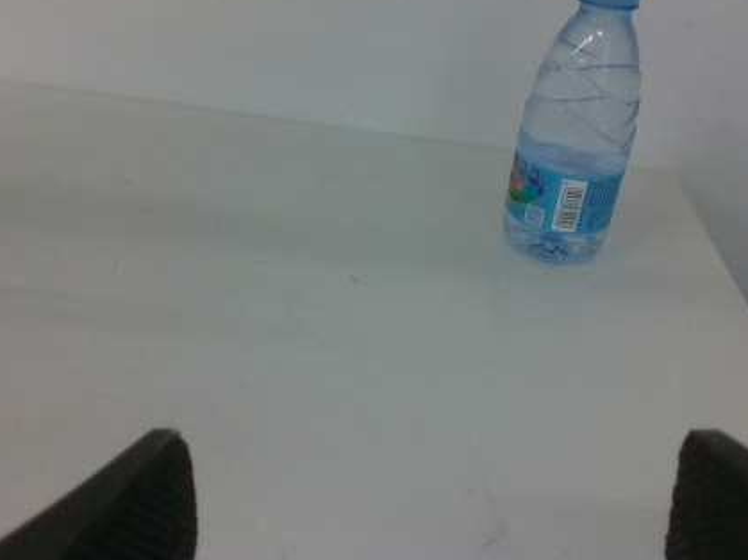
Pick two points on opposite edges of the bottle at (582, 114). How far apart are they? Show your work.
True span ~ 6.1 cm
Endpoints: (529, 99), (634, 129)
Apparent span = sqrt((634 - 529)**2 + (129 - 99)**2) = 109 px
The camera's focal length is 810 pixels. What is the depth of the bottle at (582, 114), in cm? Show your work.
Distance from the camera = focal length * true span / apparent span = 810 * 6.1 / 109 = 45.3 cm
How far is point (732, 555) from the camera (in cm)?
9.9
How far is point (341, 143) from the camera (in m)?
0.608
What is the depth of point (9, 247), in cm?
43.3
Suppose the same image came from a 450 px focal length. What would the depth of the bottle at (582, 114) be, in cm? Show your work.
Distance from the camera = focal length * true span / apparent span = 450 * 6.1 / 109 = 25.2 cm
